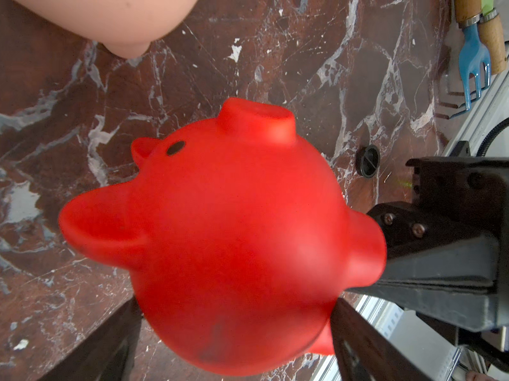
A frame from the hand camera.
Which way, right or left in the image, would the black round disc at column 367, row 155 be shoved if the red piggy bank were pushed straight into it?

right

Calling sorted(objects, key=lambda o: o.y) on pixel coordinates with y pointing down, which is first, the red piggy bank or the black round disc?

the black round disc

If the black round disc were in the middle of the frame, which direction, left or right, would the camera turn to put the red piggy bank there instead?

left

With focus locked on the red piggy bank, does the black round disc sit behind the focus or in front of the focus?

behind the focus

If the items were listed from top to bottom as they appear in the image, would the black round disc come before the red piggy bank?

yes

